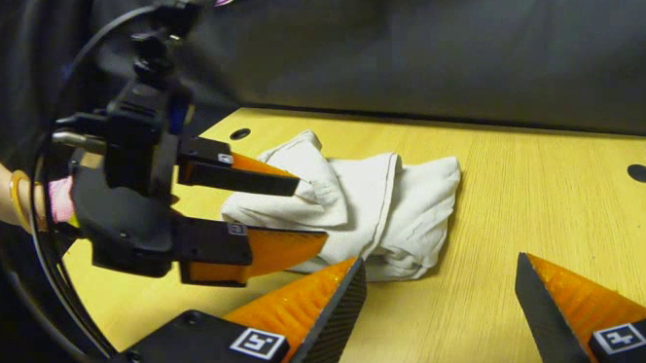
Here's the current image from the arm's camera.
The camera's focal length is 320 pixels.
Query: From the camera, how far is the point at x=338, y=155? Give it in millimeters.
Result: 590 millimeters.
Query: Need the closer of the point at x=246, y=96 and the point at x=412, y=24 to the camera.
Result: The point at x=412, y=24.
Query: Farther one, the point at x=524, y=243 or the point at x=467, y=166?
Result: The point at x=467, y=166.
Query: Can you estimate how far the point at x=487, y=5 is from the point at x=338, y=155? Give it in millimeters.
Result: 400 millimeters.
